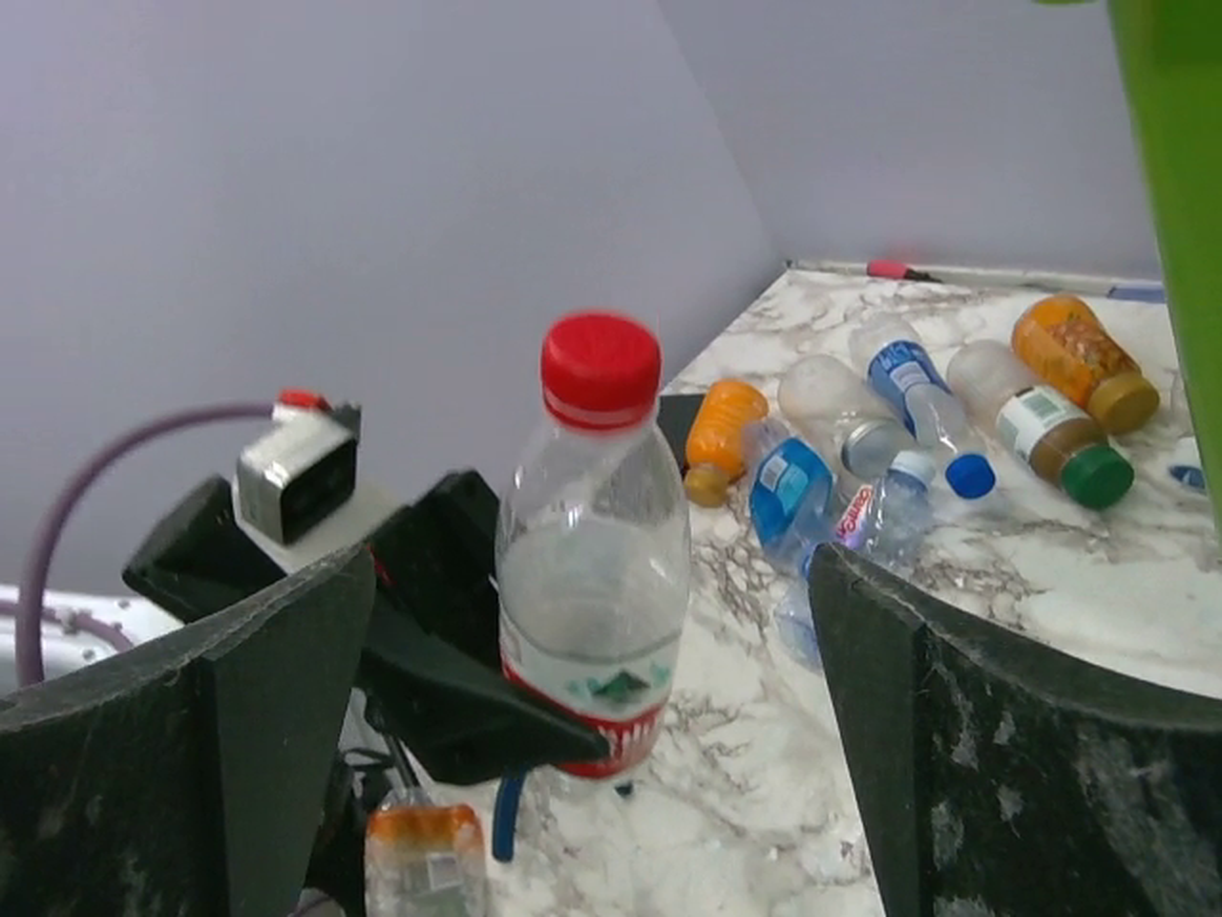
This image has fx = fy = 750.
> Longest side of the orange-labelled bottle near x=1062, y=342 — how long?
12.0 cm
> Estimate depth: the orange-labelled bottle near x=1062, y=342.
54.8 cm
